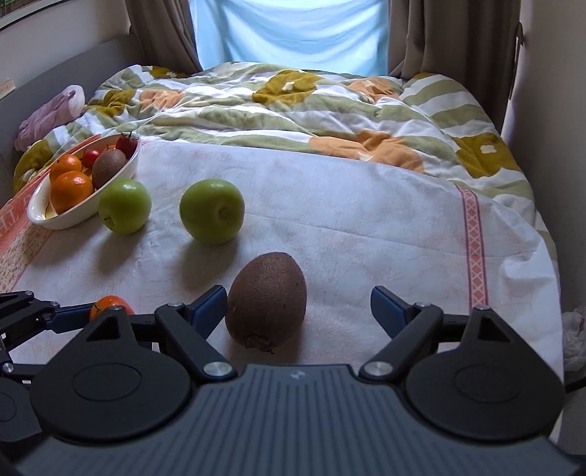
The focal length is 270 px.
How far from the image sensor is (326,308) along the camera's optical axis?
0.179 m

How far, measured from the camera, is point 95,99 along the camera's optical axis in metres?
0.995

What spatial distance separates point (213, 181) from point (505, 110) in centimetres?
134.1

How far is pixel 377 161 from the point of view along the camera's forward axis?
58.4cm

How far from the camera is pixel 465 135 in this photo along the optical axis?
0.706 metres

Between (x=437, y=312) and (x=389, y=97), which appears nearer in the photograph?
(x=437, y=312)

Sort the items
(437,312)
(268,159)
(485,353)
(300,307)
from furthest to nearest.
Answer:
(268,159) → (300,307) → (437,312) → (485,353)

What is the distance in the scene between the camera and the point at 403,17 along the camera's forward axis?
81.3 cm

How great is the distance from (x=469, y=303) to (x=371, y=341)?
0.271ft

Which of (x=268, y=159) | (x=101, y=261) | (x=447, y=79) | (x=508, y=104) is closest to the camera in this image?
(x=101, y=261)

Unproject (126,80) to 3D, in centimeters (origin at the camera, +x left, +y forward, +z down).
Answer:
(89.0, 108.2, -76.4)

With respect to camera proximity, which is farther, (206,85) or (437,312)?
(206,85)

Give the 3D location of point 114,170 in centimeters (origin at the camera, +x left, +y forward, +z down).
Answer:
(21.1, 26.1, -6.3)

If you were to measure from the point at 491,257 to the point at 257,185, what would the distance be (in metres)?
0.235

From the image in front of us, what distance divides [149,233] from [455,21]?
4.019ft

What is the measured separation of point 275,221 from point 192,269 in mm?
83

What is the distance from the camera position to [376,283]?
0.190 metres

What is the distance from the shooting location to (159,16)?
1.085 metres

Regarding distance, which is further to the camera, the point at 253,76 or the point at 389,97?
the point at 253,76

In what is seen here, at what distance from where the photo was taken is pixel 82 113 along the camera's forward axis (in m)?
0.883

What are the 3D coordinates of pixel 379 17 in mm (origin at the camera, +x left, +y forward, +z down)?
(-414, 1022, -1034)

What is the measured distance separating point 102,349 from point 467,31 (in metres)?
1.313

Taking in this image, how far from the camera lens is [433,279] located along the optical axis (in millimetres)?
187
